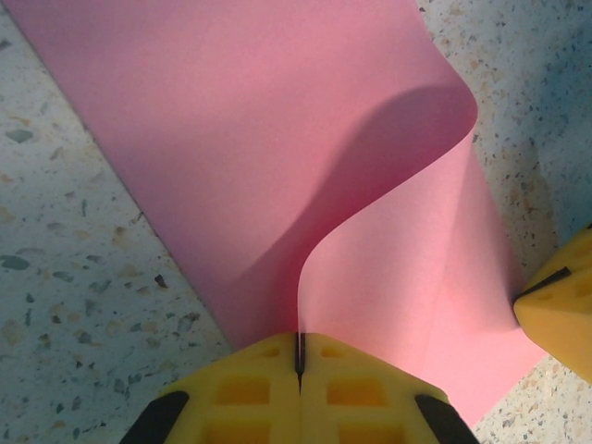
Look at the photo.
the spot at (32,15) z distance from camera	73 mm
distance from the spot at (89,363) to the spot at (255,132)	67 mm
closer: the spot at (246,428) or the spot at (271,22)	The spot at (246,428)
